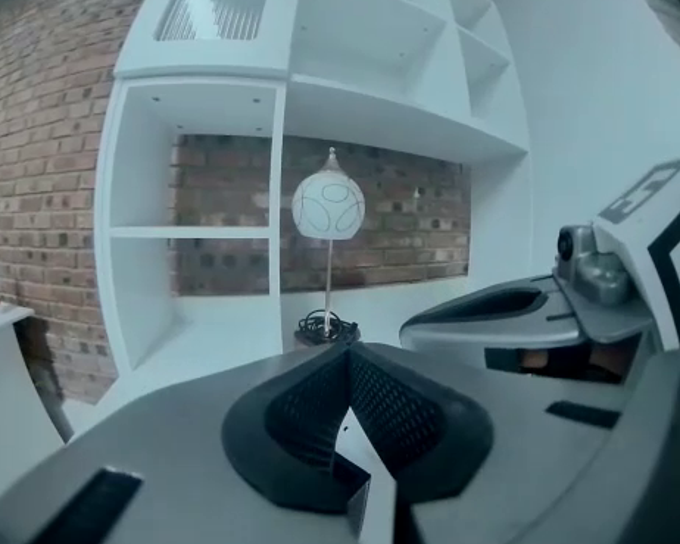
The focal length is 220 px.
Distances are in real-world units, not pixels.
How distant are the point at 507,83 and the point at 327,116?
2.062 feet

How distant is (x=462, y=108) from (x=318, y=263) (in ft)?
1.87

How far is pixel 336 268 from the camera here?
68.8 cm

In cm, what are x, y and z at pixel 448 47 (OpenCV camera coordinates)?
(28.3, -56.4, 35.9)

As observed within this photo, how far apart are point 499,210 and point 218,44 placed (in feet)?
2.80

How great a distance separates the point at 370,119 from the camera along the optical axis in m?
0.41

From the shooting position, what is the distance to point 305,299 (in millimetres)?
600

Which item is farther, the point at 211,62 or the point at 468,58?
the point at 468,58

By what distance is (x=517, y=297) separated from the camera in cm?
12.4

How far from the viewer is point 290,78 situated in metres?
0.27

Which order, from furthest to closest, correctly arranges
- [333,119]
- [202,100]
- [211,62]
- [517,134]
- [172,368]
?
[517,134] > [333,119] > [172,368] > [202,100] > [211,62]

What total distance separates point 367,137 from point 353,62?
280 millimetres

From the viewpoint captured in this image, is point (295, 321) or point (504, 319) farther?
point (295, 321)

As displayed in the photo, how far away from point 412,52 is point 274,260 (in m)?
0.73

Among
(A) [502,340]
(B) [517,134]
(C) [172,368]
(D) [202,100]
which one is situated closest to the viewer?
(A) [502,340]

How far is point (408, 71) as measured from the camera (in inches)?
20.10

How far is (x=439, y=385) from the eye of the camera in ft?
0.22

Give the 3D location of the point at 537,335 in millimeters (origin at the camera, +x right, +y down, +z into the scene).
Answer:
(85, 31, 78)

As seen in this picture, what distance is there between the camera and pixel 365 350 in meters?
0.11

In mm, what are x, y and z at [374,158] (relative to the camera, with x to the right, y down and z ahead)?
(112, -365, 649)

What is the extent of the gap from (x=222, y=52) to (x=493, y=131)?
608 millimetres

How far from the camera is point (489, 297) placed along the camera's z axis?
0.450 ft

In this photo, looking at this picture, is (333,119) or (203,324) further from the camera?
(203,324)
